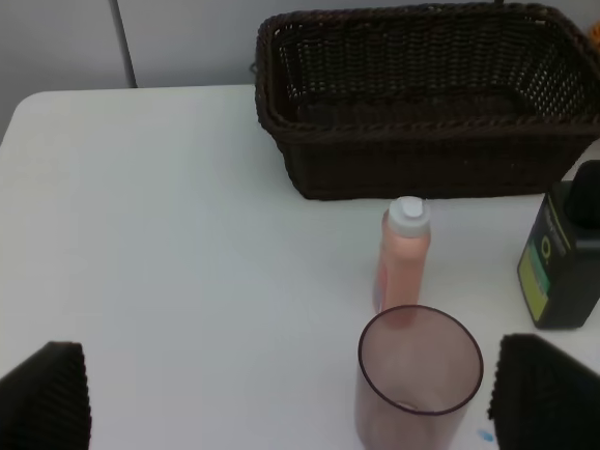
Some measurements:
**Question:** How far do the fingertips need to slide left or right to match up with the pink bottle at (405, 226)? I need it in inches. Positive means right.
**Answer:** 3.3

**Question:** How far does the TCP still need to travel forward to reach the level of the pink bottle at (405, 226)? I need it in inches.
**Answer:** 10.8

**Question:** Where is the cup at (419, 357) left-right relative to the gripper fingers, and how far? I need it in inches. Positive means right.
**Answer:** 3.6

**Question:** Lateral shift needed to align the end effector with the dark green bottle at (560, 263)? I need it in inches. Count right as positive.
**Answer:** 7.5

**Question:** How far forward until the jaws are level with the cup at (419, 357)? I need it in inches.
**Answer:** 9.3

